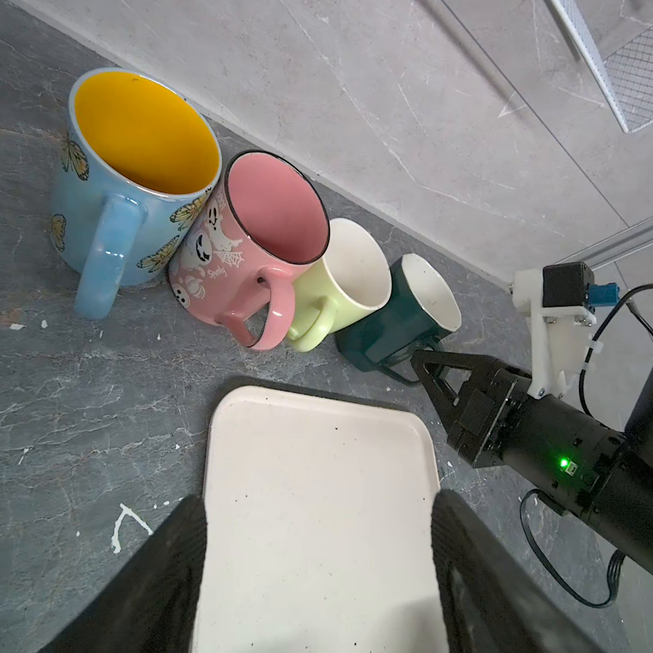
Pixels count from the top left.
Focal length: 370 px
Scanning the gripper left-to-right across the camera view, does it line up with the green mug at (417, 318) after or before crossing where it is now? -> After.
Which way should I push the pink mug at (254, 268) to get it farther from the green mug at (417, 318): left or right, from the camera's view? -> Left.
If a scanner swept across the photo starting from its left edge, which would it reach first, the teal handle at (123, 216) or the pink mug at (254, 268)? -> The teal handle.
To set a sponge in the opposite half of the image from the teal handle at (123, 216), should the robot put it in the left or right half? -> Right.
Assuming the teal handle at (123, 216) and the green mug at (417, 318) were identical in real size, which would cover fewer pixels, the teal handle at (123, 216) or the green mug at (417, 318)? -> The green mug.
